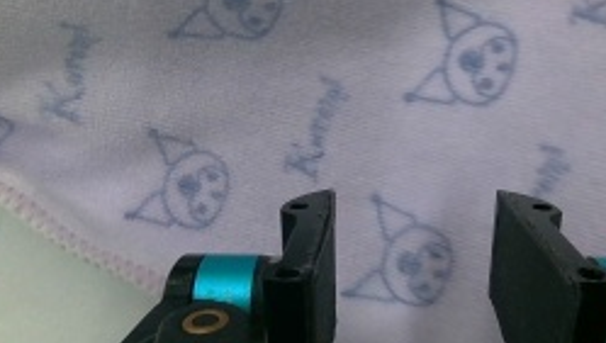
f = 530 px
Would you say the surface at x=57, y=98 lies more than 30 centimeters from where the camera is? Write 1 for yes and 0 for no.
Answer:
0
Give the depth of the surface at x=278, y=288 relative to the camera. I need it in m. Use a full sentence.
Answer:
The range from the camera to the surface at x=278, y=288 is 0.074 meters.
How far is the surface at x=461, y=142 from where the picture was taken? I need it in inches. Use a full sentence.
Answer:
Relative to the camera, the surface at x=461, y=142 sits at a depth of 5.0 inches.
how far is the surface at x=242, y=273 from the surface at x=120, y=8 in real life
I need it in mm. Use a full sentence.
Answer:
The 3D distance between the surface at x=120, y=8 and the surface at x=242, y=273 comes to 79 millimeters.
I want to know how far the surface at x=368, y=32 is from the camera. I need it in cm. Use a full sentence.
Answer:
Along the camera's viewing axis, the surface at x=368, y=32 is 12.9 centimeters out.
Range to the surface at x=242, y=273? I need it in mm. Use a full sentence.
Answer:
From the lens, the surface at x=242, y=273 is about 83 millimeters away.
